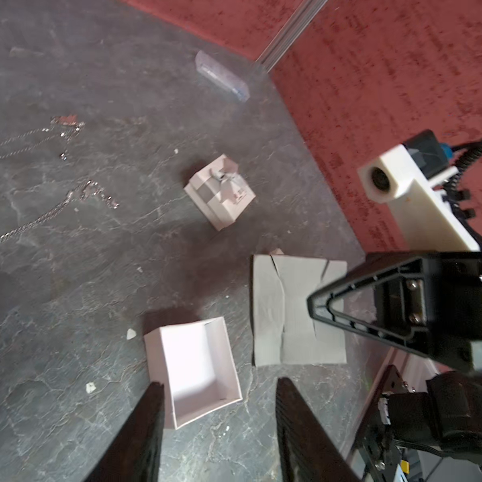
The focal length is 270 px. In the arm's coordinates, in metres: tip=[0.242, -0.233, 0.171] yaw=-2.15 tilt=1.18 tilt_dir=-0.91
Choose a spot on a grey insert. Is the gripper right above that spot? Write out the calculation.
Grey insert: at (280, 309)
Spot straight below the gripper: (87, 415)
Offset right in the picture ≈ 0.082 m
Offset up in the picture ≈ 0.057 m
Picture right, in the arm's axes = (cos(yaw), sin(yaw)) = (cos(-2.15), sin(-2.15)) = (-0.547, -0.837)
Picture up, in the arm's axes = (-sin(yaw), cos(yaw)) = (0.837, -0.547)
Move = offset right × picture right + offset up × picture up = 0.082 × (-0.547, -0.837) + 0.057 × (0.837, -0.547) = (0.003, -0.100) m
New position = tip + move = (0.242, -0.233) + (0.003, -0.100) = (0.245, -0.333) m
Length of the move = √(0.003² + (-0.100)²) = 0.100 m
Lined up (within 0.02 m)? 0.100 ≥ 0.02, so no
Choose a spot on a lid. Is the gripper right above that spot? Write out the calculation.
Lid: at (219, 196)
Spot straight below the gripper: (87, 415)
Offset right in the picture ≈ 0.091 m
Offset up in the picture ≈ 0.222 m
Picture right, in the arm's axes = (cos(yaw), sin(yaw)) = (cos(-2.15), sin(-2.15)) = (-0.547, -0.837)
Picture up, in the arm's axes = (-sin(yaw), cos(yaw)) = (0.837, -0.547)
Move = offset right × picture right + offset up × picture up = 0.091 × (-0.547, -0.837) + 0.222 × (0.837, -0.547) = (0.136, -0.198) m
New position = tip + move = (0.242, -0.233) + (0.136, -0.198) = (0.378, -0.431) m
Length of the move = √(0.136² + (-0.198)²) = 0.240 m
Lined up (within 0.02 m)? 0.240 ≥ 0.02, so no
